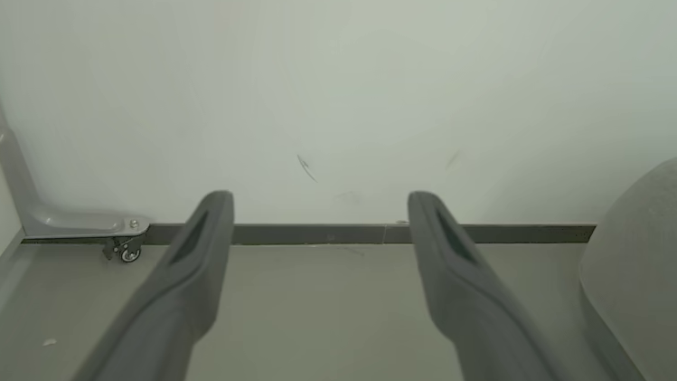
Checking: how far is pixel (591, 5) from my camera right now?
1. 10.5 cm
2. 66.7 cm
3. 19.4 cm
4. 36.0 cm
Answer: 2
Based on this photo, what's the distance between pixel (674, 335) and pixel (642, 62)?
1. 99.2 cm
2. 46.1 cm
Answer: 2
Compute the norm of the vector from pixel (149, 74) to pixel (591, 5).
1. 69.5 cm
2. 100.4 cm
Answer: 1
Which is closer: pixel (148, 225), pixel (664, 268)?
1. pixel (664, 268)
2. pixel (148, 225)
Answer: 1
How far off is pixel (642, 62) from whoever took this picture?
1. 72.7 cm
2. 50.6 cm
3. 104.5 cm
Answer: 1
Report the point-to-point distance between pixel (148, 225) and pixel (265, 14).
1. 42.6 cm
2. 87.7 cm
Answer: 1
Is the distance from the camera to pixel (674, 335) smaller than the distance from the camera to pixel (149, 74)?
1. Yes
2. No
Answer: 1
